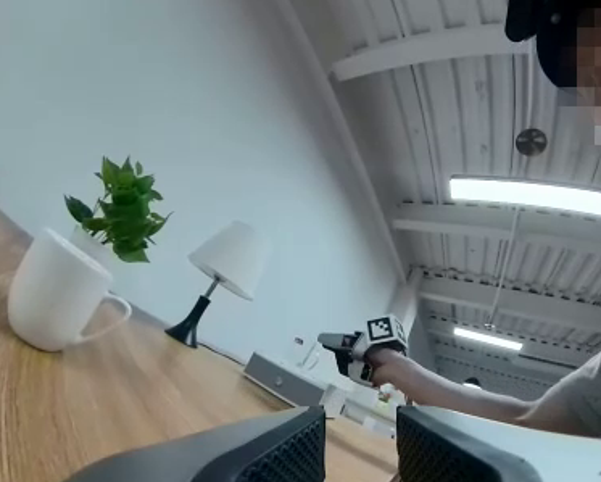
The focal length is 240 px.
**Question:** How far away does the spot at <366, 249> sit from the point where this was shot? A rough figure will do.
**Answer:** The spot at <366, 249> is at a depth of 8 ft.

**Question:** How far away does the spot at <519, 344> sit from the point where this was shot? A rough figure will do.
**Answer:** The spot at <519, 344> is at a depth of 9 ft.

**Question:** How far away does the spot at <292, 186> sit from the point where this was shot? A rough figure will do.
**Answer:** The spot at <292, 186> is at a depth of 6 ft.

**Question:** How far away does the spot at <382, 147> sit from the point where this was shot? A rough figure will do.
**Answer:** The spot at <382, 147> is at a depth of 8 ft.

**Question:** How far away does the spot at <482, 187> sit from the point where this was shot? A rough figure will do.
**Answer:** The spot at <482, 187> is at a depth of 5 ft.

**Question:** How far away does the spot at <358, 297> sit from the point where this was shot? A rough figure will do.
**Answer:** The spot at <358, 297> is at a depth of 8 ft.

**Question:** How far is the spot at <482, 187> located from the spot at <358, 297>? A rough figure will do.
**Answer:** Measured point to point, the spot at <482, 187> and the spot at <358, 297> are 5 ft apart.

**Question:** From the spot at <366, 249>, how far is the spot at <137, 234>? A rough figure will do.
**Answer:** The segment joining the spot at <366, 249> and the spot at <137, 234> has a length of 8 ft.

